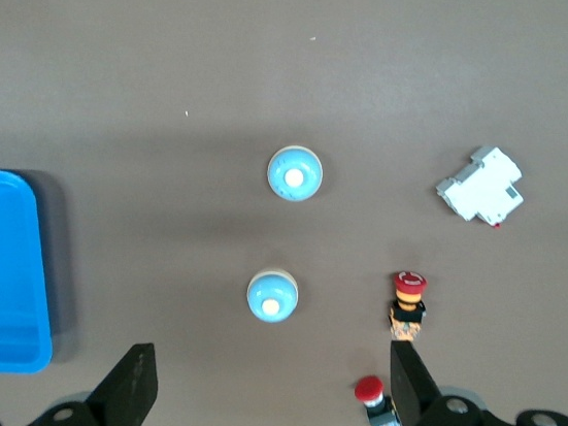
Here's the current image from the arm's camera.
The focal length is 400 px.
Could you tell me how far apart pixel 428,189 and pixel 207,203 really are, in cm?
26 centimetres or so.
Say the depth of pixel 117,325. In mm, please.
539 millimetres or so.
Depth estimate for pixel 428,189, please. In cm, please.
It's about 46 centimetres away.
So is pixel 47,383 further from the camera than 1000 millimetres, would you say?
No
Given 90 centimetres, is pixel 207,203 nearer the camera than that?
Yes
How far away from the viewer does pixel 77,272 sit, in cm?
Roughly 52 centimetres from the viewpoint.
